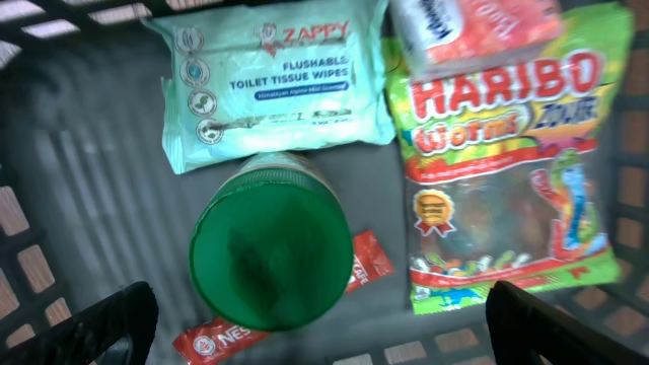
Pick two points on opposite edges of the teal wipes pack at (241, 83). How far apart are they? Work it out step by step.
Actual size ~ 11.5 cm
Endpoints: (164, 95), (383, 64)
Size in pixels = sqrt((383 - 164)**2 + (95 - 64)**2) = 221 px
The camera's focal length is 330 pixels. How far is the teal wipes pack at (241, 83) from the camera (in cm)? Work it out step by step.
Depth = focal length * actual size / size in pixels = 330 * 11.5 / 221 = 17.2 cm
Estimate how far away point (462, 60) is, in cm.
16.5
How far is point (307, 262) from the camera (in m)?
0.119
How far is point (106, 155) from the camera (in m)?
0.194
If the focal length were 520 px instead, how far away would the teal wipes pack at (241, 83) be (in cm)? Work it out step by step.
Depth = focal length * actual size / size in pixels = 520 * 11.5 / 221 = 27.1 cm
